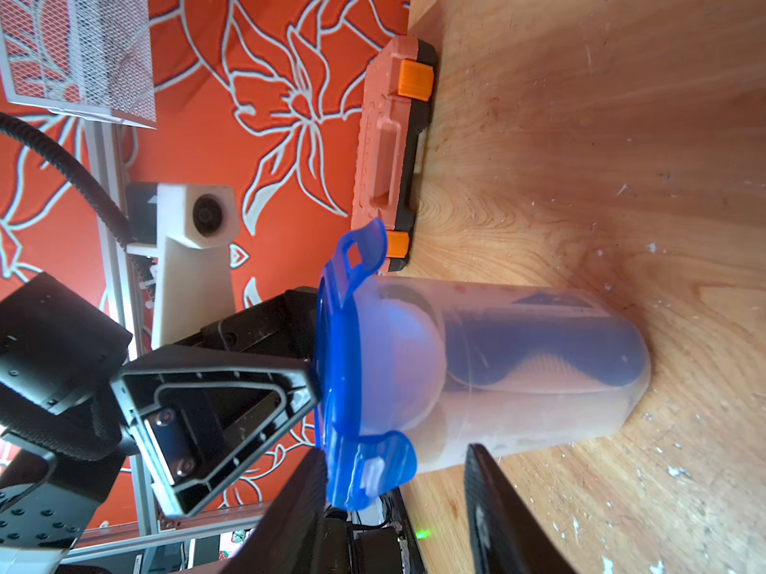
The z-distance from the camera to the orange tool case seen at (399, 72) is 381 mm.
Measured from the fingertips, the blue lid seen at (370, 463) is 13 mm away.
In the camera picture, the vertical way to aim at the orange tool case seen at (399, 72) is up.
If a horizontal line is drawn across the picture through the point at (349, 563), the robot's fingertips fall above it.
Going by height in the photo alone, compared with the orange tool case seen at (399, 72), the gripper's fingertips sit lower.
